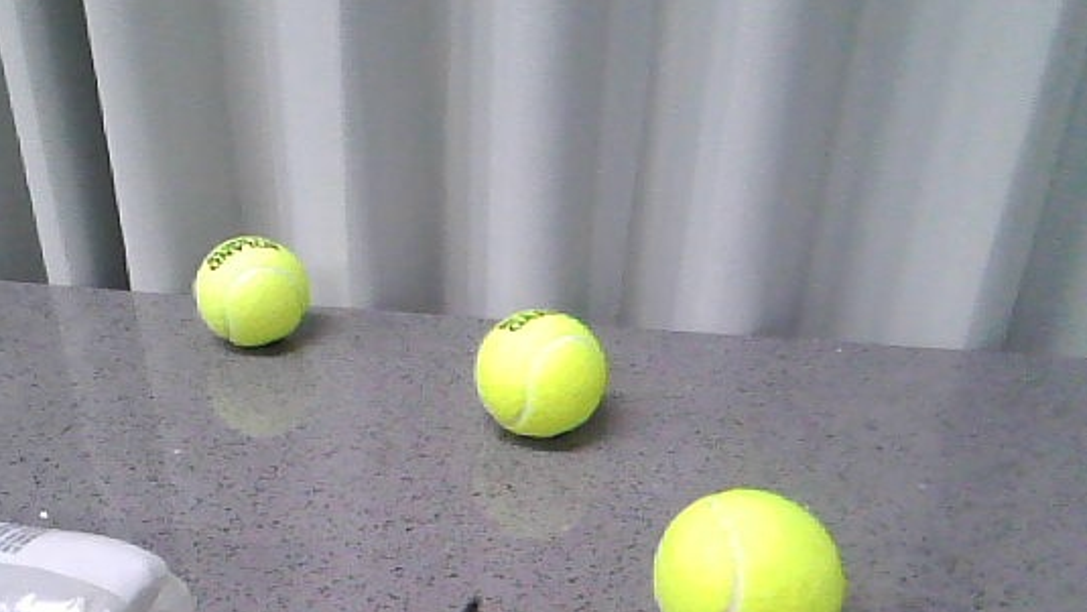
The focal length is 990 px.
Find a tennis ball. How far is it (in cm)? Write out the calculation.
Pixel: (750, 586)
Edge pixels: (660, 605), (838, 556)
Size in pixels = sqrt((838 - 660)**2 + (605 - 556)**2) = 185 px
Actual size ~ 6.5 cm
Depth = focal length * actual size / size in pixels = 990 * 6.5 / 185 = 34.8 cm
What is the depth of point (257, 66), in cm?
63.2
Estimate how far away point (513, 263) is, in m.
0.650
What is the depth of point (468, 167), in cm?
63.7
